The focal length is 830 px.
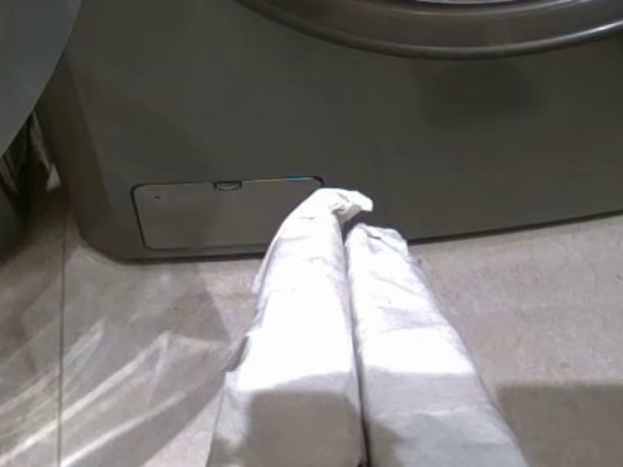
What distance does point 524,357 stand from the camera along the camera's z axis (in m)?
0.758

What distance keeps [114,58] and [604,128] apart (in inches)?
15.19

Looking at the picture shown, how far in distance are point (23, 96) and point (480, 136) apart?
1.201 feet

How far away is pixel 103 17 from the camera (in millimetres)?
507

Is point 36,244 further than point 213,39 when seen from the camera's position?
Yes

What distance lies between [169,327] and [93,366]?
3.04 inches

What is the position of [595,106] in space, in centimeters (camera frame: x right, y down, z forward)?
(21.4, -9.5, 64.3)

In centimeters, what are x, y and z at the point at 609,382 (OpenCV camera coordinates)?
(26.8, 13.6, 75.0)

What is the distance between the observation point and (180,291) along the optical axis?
2.521 feet

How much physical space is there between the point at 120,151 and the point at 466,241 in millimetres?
354

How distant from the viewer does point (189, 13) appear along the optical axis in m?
0.510

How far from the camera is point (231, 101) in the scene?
1.919 feet

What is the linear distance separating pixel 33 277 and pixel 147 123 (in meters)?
0.256

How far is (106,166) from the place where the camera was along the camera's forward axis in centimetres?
63.7

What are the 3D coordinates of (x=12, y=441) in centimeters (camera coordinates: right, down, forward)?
(-26.1, 18.1, 69.2)

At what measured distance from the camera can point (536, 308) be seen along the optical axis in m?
0.782

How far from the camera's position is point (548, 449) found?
0.717 m

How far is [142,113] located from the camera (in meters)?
0.587

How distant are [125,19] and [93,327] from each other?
0.333m
